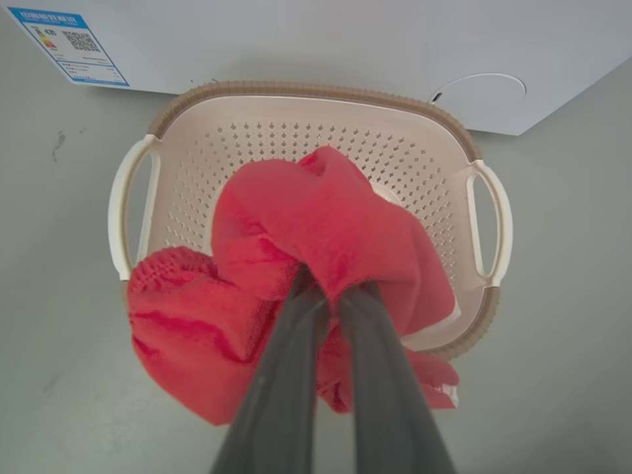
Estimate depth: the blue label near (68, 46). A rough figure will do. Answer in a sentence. Along the camera's viewing axis, the blue label near (68, 46) is 349mm out.
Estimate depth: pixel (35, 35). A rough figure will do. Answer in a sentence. Along the camera's viewing axis, pixel (35, 35) is 338mm out.
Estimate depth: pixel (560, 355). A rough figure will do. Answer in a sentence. Along the camera's viewing axis, pixel (560, 355) is 421mm out.
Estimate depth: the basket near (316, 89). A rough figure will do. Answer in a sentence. Along the camera's viewing axis, the basket near (316, 89) is 300mm out.
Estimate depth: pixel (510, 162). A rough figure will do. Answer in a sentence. Along the camera's viewing axis, pixel (510, 162) is 480mm out.
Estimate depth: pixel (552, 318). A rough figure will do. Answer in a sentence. Along the camera's viewing axis, pixel (552, 318) is 432mm out.
